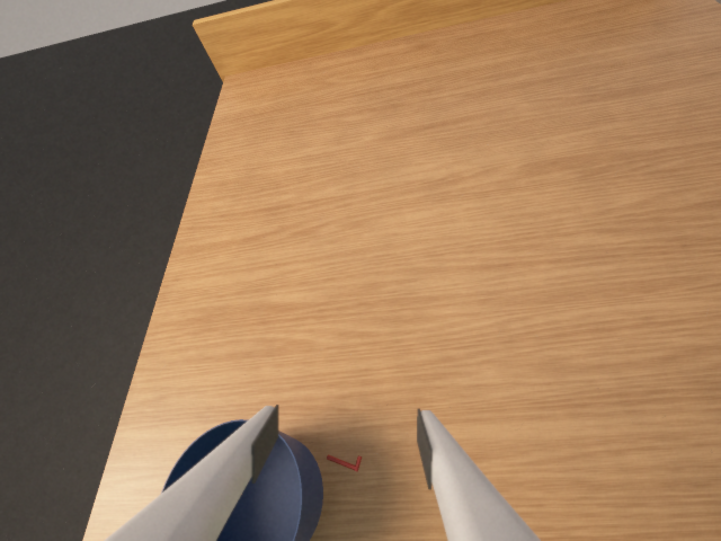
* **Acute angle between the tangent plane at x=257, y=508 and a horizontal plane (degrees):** 0
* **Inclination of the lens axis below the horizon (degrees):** 58
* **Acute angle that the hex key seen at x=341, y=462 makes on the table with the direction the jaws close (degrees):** 17
